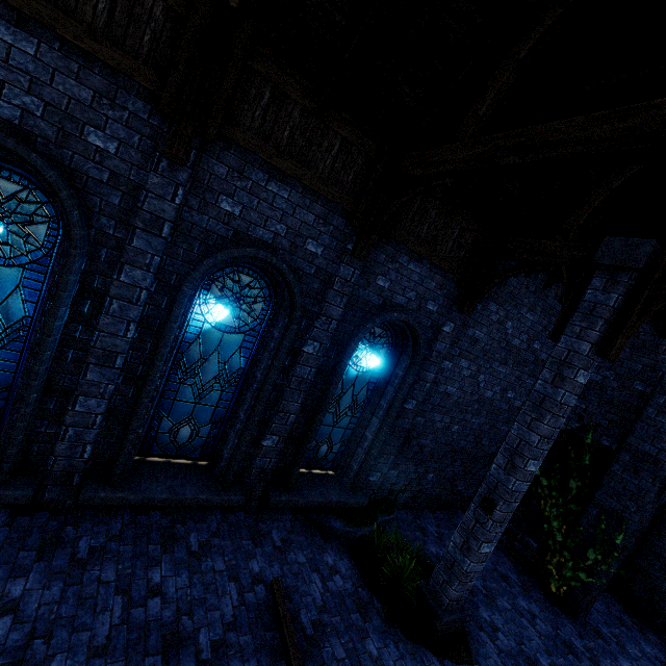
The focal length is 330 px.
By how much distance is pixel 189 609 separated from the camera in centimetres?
445

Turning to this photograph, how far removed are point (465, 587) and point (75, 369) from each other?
274 inches

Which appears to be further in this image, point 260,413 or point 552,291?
point 552,291

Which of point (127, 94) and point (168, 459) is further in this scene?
point (168, 459)

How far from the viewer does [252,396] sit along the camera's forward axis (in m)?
5.77

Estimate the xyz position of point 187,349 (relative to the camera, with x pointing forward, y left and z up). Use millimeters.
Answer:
(5477, 2387, -265)

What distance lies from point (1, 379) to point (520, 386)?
11.1 meters

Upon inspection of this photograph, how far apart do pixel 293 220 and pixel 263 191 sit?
60 cm

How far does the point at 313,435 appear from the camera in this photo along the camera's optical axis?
6.37m

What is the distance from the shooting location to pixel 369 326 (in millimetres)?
6160

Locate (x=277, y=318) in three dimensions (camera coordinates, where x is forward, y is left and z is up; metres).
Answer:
(5.90, 0.99, 0.25)

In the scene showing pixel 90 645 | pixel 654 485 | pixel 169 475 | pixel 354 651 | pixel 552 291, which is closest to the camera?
pixel 90 645

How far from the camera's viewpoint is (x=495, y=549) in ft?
29.5

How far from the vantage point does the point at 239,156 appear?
180 inches

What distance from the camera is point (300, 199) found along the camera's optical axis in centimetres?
512

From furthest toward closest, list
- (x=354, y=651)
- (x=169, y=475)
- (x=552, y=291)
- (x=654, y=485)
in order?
1. (x=552, y=291)
2. (x=654, y=485)
3. (x=169, y=475)
4. (x=354, y=651)

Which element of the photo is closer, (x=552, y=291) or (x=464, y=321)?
(x=464, y=321)

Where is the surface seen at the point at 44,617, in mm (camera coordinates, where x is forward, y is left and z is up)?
(3746, 3249, -3202)

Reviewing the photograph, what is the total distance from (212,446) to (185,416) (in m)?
0.85

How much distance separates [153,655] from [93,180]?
18.3ft

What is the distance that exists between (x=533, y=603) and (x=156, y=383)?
9.32 meters

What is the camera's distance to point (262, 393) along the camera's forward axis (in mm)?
5652

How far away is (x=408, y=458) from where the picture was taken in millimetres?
8320
